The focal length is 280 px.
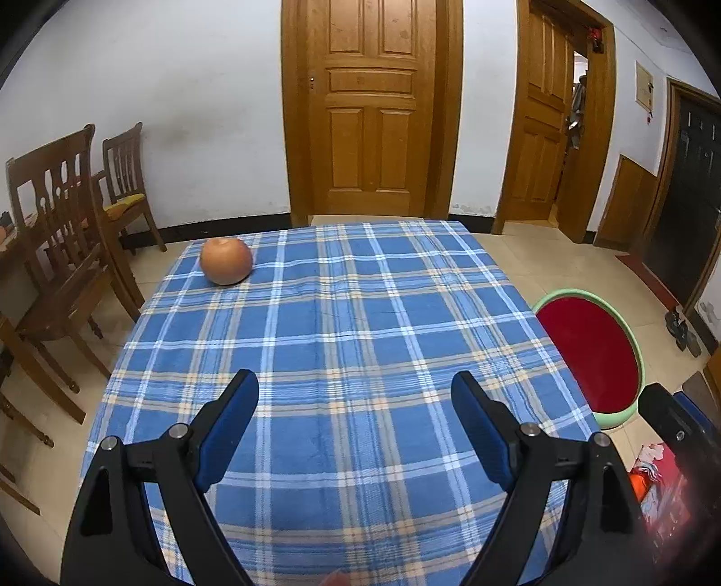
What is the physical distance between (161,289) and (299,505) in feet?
1.24

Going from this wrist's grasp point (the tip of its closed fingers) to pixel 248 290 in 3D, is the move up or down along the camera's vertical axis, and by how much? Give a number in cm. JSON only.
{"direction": "up", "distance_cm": 4.6}

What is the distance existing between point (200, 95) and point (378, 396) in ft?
5.71

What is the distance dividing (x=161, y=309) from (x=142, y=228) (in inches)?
71.34

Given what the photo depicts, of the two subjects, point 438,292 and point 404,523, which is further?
point 438,292

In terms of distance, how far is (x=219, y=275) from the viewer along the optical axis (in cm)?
34.0

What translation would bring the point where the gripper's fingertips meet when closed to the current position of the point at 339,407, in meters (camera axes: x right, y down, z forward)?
(-0.015, 0.061, 0.100)

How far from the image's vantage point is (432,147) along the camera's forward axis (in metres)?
1.52

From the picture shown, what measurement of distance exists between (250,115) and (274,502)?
1640 millimetres

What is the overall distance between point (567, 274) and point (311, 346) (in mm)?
1778

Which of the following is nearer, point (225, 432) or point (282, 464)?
point (225, 432)

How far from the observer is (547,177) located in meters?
1.78

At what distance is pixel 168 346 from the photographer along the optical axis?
276mm

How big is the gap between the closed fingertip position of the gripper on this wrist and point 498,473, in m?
0.08

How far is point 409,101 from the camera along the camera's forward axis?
1358mm

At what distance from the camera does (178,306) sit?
0.33 m

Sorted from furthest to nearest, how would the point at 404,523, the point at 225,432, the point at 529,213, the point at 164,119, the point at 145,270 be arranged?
the point at 529,213 → the point at 145,270 → the point at 164,119 → the point at 404,523 → the point at 225,432

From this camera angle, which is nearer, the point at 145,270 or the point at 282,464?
the point at 282,464

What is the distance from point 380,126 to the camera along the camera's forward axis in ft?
4.84

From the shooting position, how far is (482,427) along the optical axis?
0.256ft

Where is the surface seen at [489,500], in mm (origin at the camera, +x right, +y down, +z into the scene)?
(104, 159, 156)

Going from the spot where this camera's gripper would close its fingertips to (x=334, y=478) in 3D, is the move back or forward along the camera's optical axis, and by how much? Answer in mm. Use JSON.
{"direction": "forward", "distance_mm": 50}

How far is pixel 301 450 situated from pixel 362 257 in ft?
0.95

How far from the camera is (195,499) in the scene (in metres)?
0.04

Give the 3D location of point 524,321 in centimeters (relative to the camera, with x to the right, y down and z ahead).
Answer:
(21.3, 2.9, 30.6)

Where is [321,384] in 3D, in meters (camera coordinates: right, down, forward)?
(-0.034, 0.080, 0.249)

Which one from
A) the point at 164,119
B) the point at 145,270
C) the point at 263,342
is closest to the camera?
the point at 263,342
